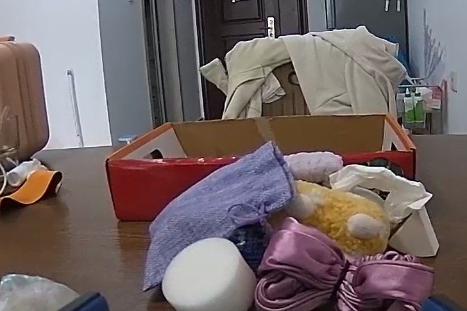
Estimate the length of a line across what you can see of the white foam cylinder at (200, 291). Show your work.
Real span ~ 5.5 cm
Endpoints: (175, 310), (244, 261)
Span in pixels = sqrt((244 - 175)**2 + (310 - 261)**2) = 85 px
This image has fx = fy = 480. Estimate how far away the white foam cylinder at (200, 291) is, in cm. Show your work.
Depth = focal length * real span / span in pixels = 480 * 5.5 / 85 = 31.1 cm
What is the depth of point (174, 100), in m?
4.25
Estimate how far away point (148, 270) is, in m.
0.35
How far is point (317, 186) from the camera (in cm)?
36.7
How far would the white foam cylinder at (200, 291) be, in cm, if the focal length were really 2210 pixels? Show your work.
Depth = focal length * real span / span in pixels = 2210 * 5.5 / 85 = 143.0 cm
